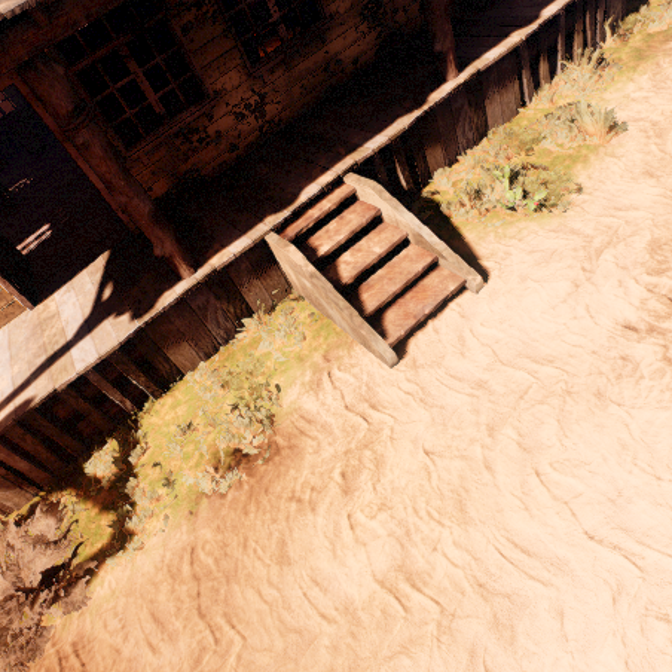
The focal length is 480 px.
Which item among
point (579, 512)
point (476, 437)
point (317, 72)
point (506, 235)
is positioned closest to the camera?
point (579, 512)

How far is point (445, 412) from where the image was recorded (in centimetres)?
418

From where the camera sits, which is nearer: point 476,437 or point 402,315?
point 476,437

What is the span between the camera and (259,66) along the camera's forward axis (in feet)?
19.6

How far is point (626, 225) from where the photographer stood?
4.75 m

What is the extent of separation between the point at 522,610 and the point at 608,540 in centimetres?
69

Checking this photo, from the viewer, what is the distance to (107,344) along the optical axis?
471cm

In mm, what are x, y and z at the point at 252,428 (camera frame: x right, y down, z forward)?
(-831, 874, 4638)

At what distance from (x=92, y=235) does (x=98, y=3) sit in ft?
13.4

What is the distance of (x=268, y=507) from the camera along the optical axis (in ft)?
13.6

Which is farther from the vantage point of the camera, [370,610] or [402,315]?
[402,315]

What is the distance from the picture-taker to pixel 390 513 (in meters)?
3.79

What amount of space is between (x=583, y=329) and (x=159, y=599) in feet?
13.5

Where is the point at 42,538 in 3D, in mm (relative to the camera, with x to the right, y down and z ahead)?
(-2706, 1846, 4301)

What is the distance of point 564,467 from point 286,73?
18.9 feet

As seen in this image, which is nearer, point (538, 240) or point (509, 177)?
point (538, 240)

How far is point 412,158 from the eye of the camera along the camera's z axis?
5923 millimetres

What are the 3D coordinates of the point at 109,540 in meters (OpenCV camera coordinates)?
(-2.13, 1.89, 4.44)

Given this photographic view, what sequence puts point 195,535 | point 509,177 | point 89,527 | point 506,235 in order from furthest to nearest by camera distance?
point 509,177 > point 506,235 > point 89,527 > point 195,535

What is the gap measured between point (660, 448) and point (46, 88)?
17.0 feet

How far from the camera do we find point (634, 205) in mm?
4891

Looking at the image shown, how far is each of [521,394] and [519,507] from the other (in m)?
0.90

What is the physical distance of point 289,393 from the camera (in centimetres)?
484
